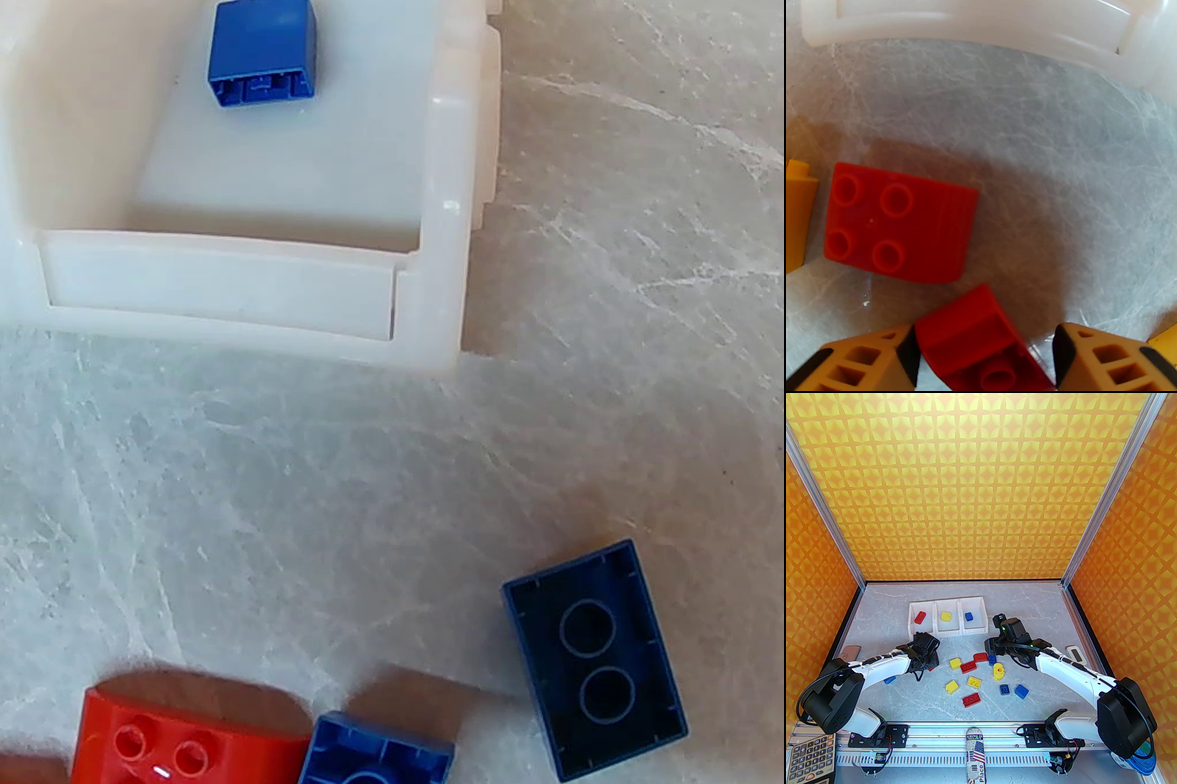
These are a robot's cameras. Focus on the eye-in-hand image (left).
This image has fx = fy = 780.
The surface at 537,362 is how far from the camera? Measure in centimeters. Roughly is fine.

The surface at 537,362 sits about 21 cm away.

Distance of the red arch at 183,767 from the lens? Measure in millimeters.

162 mm, roughly.

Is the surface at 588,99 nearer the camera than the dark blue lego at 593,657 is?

no

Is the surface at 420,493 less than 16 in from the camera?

yes

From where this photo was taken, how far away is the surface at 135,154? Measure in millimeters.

227 mm from the camera.

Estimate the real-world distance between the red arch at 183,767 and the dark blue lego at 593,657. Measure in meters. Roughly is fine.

0.10 m

